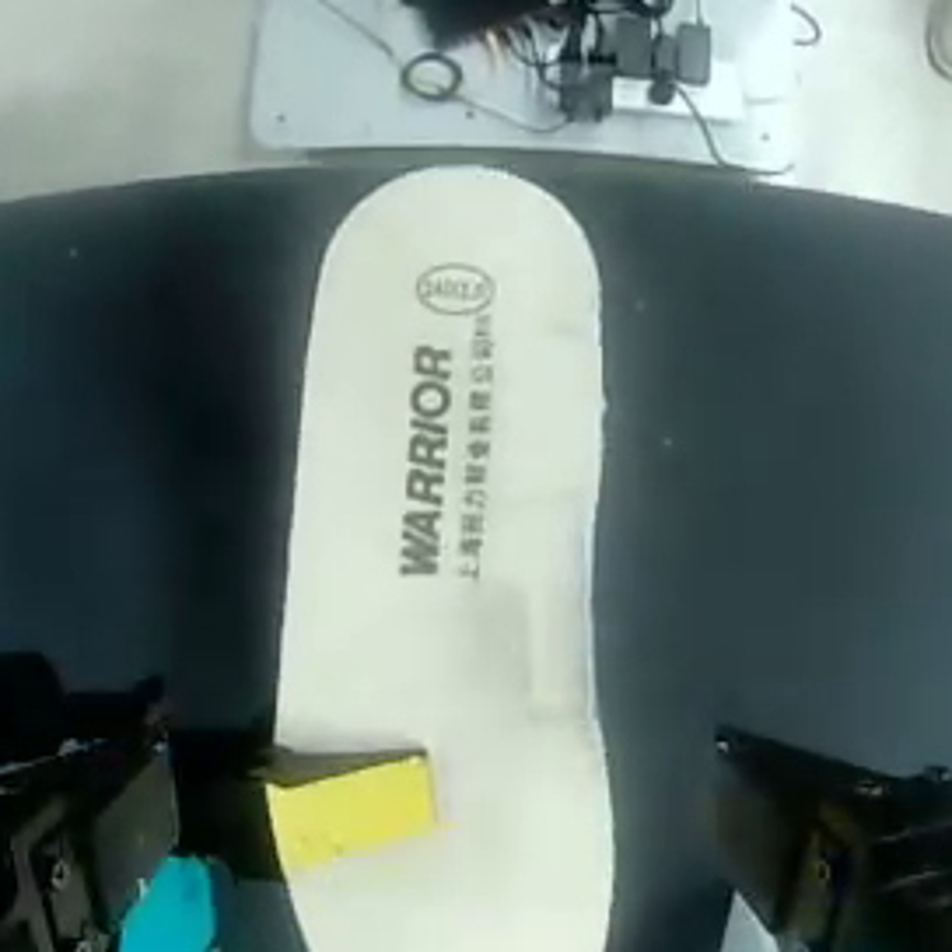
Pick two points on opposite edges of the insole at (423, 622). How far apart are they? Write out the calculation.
True span ~ 6.8 cm
Endpoints: (286, 625), (591, 620)
Apparent span = sqrt((591 - 286)**2 + (625 - 620)**2) = 305 px
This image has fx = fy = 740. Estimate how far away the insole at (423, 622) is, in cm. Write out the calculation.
Distance from the camera = focal length * true span / apparent span = 740 * 6.8 / 305 = 16.5 cm
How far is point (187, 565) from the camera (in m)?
0.388
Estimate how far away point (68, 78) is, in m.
1.066
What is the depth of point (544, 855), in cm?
16.5
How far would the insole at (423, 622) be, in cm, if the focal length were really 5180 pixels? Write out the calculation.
Distance from the camera = focal length * true span / apparent span = 5180 * 6.8 / 305 = 115.5 cm
